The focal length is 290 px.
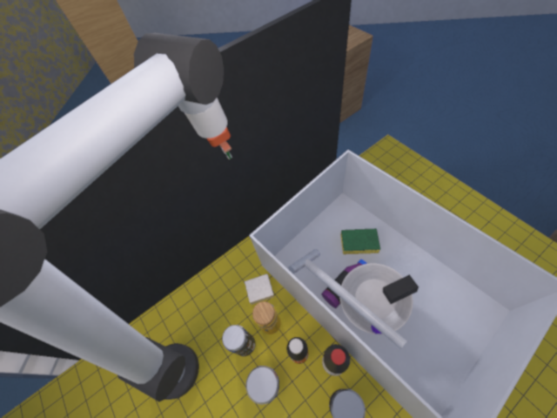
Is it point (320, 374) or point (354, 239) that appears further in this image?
point (354, 239)

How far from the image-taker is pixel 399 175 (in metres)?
1.072

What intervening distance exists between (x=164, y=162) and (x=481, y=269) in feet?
3.197

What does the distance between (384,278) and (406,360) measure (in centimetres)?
21.3

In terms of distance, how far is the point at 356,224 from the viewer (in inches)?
38.67

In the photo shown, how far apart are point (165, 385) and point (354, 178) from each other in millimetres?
766

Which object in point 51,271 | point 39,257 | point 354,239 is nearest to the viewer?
point 39,257

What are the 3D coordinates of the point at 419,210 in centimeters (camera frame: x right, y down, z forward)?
(39.3, 0.4, 80.5)

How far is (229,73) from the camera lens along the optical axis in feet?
2.830

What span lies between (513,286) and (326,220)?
0.529 meters

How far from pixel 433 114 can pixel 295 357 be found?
233.9cm

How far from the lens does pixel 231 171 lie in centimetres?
114.9

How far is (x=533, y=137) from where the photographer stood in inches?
82.97

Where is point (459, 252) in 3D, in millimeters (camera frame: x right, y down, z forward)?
(498, 118, 790)

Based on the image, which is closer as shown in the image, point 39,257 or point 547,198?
point 39,257

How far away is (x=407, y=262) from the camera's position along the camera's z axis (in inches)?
35.19

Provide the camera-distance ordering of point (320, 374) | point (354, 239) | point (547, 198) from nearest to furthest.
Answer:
1. point (320, 374)
2. point (354, 239)
3. point (547, 198)

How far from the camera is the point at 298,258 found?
94.0 centimetres

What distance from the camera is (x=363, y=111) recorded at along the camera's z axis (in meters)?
2.436

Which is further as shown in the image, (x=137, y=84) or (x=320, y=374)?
(x=320, y=374)

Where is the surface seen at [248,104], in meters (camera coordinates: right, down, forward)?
(-0.103, -0.359, 0.984)

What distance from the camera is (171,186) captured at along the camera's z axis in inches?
39.70

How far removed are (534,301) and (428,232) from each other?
0.920ft
